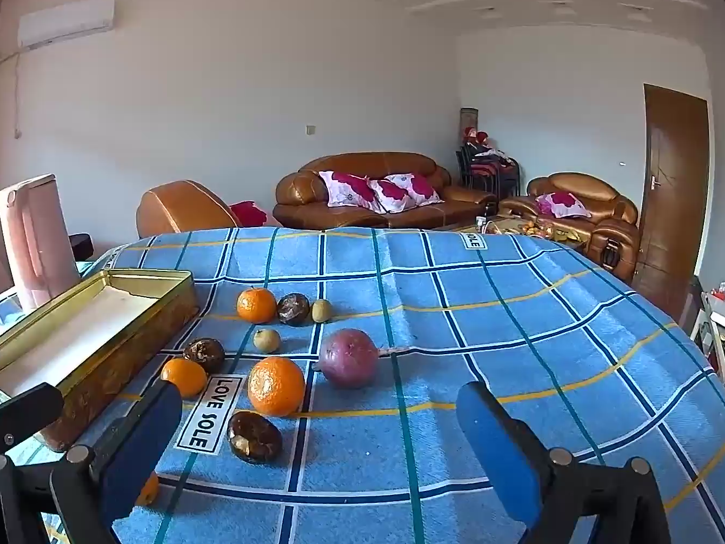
Would the pink kettle need a longer hook than the large orange at (276,382) to pull it in to the camera?
Answer: Yes
If the rule is 'grab the pink kettle unless it is farther from the camera than the large orange at (276,382)', should the pink kettle be grabbed?
Answer: No
A vertical partition drawn in the image halfway between the pink kettle and the large orange at (276,382) splits the picture in two. Which part holds the large orange at (276,382): left or right?
Answer: Right
A tight bounding box around the pink kettle must grow to also include the large orange at (276,382). Which side edge has to be pushed outward, the right or left one?
Answer: Right
